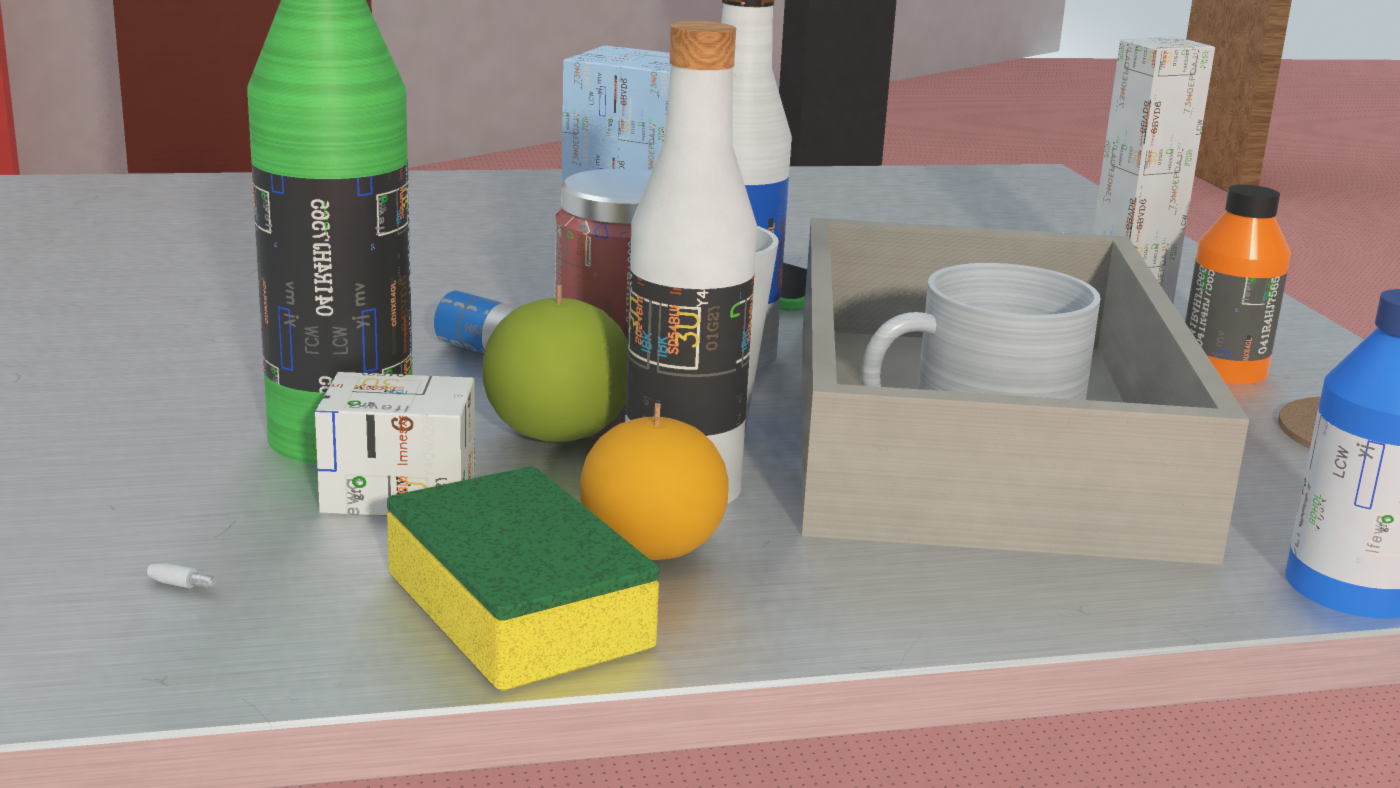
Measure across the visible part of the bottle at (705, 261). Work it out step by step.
Actual size ≈ 5.8 cm
Endpoints: (631, 257), (754, 264)
Apparent size = √((754 − 631)² + (264 − 257)²) = 123 px
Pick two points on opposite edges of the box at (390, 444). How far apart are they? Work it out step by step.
Actual size ≈ 7.4 cm
Endpoints: (317, 444), (474, 444)
Apparent size = 474 − 317 = 157 px
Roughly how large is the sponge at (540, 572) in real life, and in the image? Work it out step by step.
Actual size ≈ 10.2 cm
Endpoints: (414, 599), (640, 552)
Apparent size = √((640 − 414)² + (599 − 552)²) = 231 px
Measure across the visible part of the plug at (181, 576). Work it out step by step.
Actual size ≈ 3.2 cm
Endpoints: (147, 569), (215, 583)
Apparent size = √((215 − 147)² + (583 − 569)²) = 69 px
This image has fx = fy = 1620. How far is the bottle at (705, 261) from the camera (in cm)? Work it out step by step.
Distance from the camera = focal length × actual size / apparent size = 1620 × 5.8 / 123 = 76.4 cm
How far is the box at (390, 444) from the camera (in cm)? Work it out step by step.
Distance from the camera = focal length × actual size / apparent size = 1620 × 7.4 / 157 = 76.4 cm
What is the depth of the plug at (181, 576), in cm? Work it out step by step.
Distance from the camera = focal length × actual size / apparent size = 1620 × 3.2 / 69 = 75.1 cm
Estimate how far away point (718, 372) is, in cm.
77.5
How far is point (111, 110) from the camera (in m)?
3.238
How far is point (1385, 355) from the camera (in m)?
0.703
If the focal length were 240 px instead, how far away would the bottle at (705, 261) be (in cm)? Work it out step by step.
Distance from the camera = focal length × actual size / apparent size = 240 × 5.8 / 123 = 11.3 cm
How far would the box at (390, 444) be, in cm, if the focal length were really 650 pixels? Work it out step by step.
Distance from the camera = focal length × actual size / apparent size = 650 × 7.4 / 157 = 30.6 cm
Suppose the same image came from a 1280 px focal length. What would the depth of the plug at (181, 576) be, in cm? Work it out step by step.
Distance from the camera = focal length × actual size / apparent size = 1280 × 3.2 / 69 = 59.4 cm
